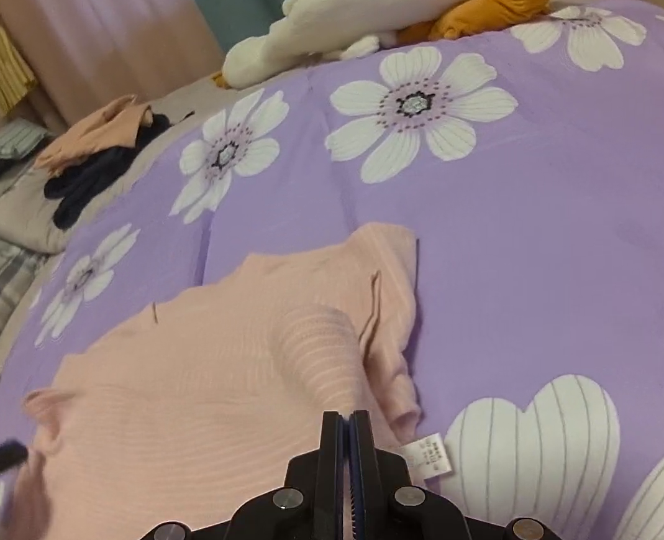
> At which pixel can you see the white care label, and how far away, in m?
(428, 455), 0.15 m
